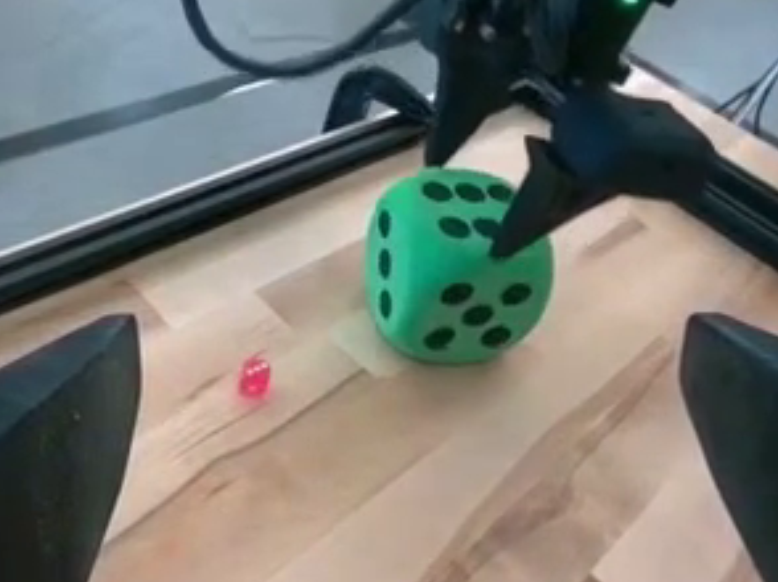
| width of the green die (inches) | 4 |
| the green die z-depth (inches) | 17 |
